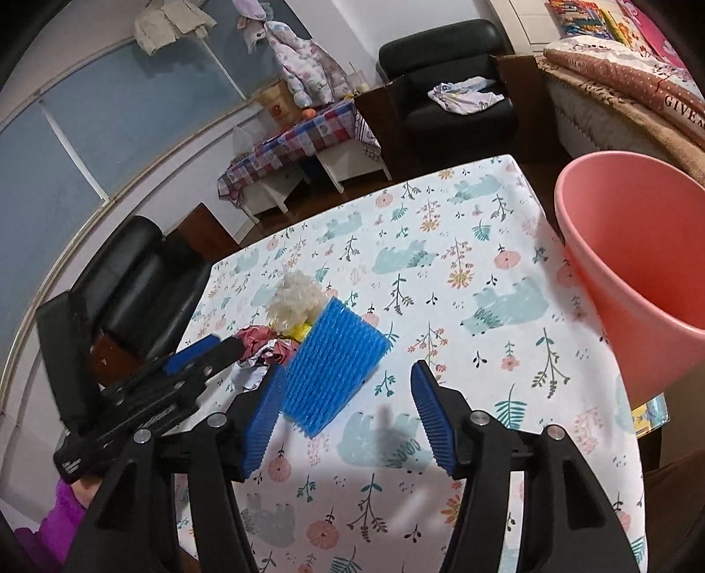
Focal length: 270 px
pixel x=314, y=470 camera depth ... 16.0 cm
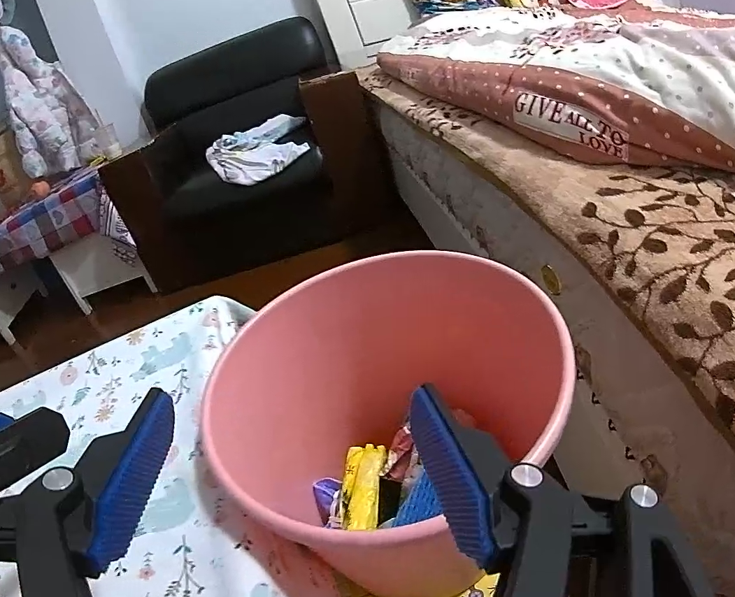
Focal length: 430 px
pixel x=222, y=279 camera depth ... 146.2 cm
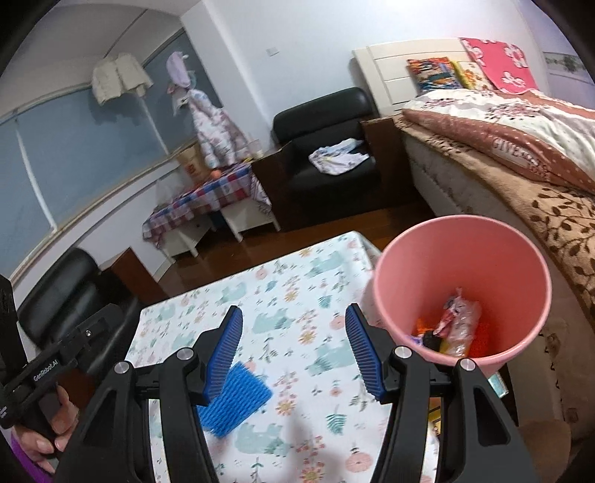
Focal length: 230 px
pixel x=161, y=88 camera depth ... 170.5 cm
